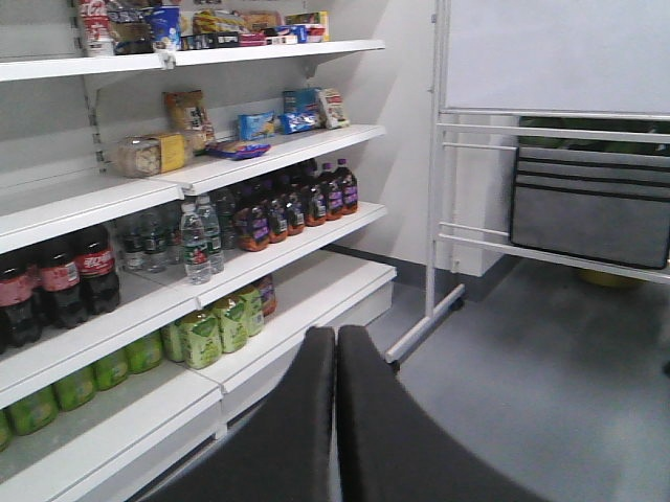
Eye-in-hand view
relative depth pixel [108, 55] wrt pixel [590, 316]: -0.8 m
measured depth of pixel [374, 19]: 1.9 m
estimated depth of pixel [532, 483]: 1.2 m
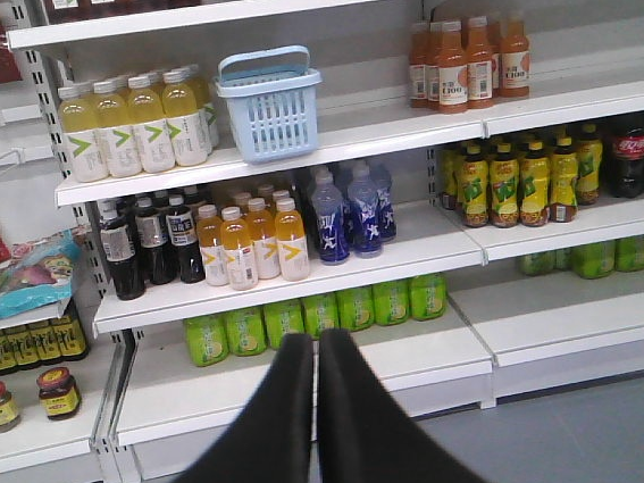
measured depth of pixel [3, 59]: 1.3 m
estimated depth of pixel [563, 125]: 1.3 m
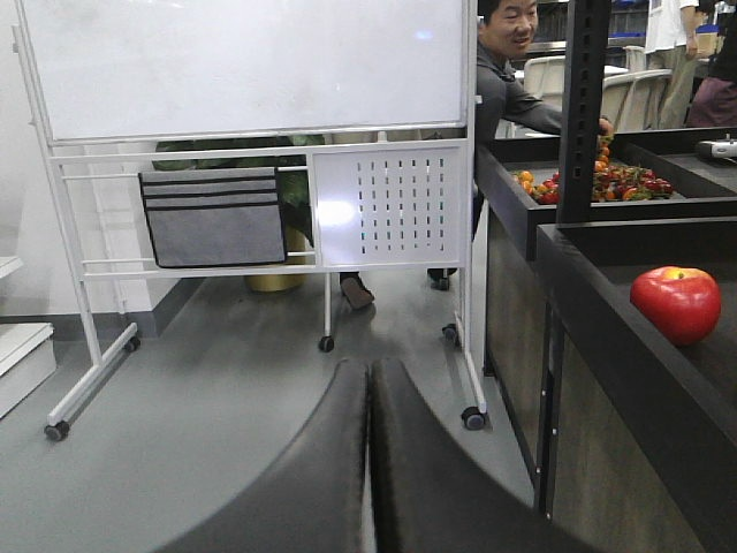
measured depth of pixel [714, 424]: 0.5 m
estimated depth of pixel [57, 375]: 2.0 m
